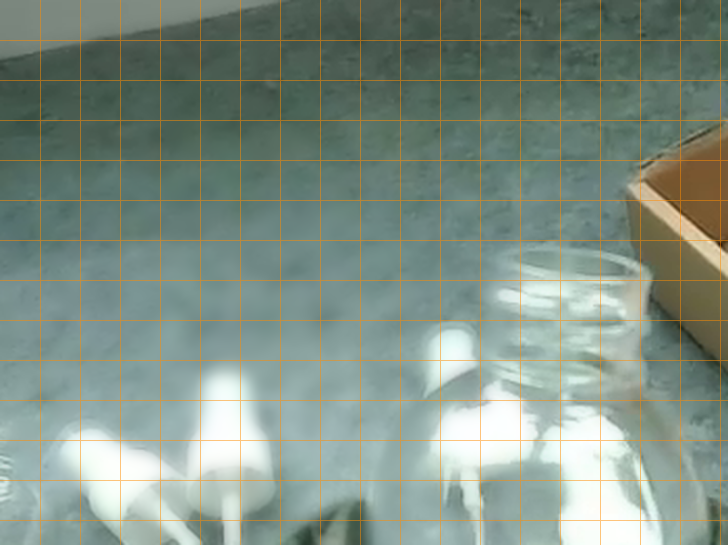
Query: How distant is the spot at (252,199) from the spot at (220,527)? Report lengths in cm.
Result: about 14.1 centimetres
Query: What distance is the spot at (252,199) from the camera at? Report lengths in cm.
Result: about 36.2 centimetres
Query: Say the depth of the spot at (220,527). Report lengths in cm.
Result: about 25.9 centimetres
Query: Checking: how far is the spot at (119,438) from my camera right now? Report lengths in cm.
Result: about 29.3 centimetres
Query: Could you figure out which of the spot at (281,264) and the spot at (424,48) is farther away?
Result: the spot at (424,48)
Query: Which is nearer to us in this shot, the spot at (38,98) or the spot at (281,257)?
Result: the spot at (281,257)
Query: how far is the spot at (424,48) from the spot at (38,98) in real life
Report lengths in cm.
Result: about 18.3 centimetres
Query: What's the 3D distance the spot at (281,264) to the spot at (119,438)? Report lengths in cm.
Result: about 7.9 centimetres
